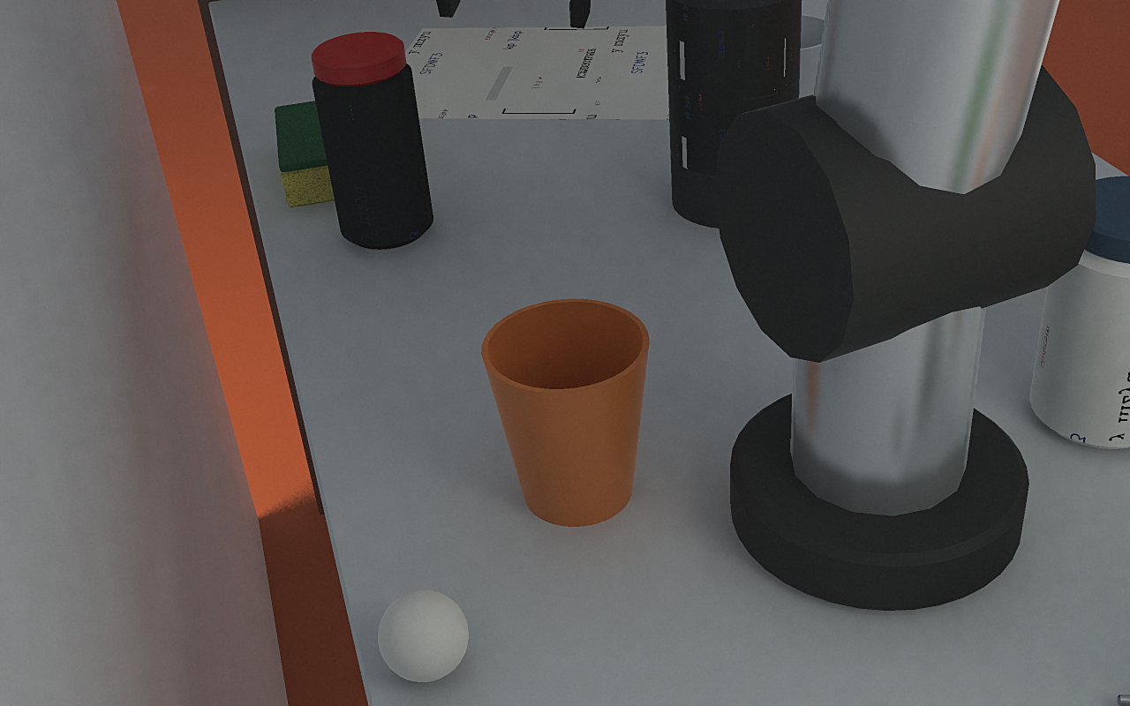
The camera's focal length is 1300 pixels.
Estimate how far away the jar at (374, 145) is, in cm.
86.5
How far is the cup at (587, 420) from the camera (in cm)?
65.9
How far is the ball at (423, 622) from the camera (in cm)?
55.1
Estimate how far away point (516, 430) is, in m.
0.626
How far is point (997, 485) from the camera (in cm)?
60.6
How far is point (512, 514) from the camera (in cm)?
66.8
